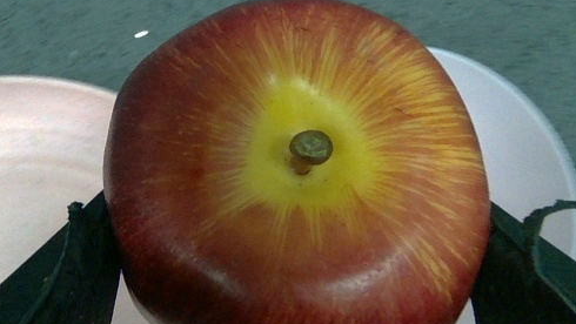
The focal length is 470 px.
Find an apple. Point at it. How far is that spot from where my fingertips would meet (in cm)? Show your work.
Where the fingertips would meet: at (291, 206), depth ≈ 10.2 cm
Apple: at (295, 183), depth ≈ 7.6 cm
Forward = object depth − fingertip depth = 7.6 − 10.2 = -2.6 cm
Right of the fingertips ≈ -0.2 cm
Down from the fingertips ≈ -0.8 cm
Straight-line distance = √(forward² + right² + down²) = √((-2.6)² + (-0.2)² + (-0.8)²) = 2.7 cm
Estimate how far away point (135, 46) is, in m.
0.233
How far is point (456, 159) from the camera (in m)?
0.078
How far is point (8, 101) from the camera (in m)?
0.192
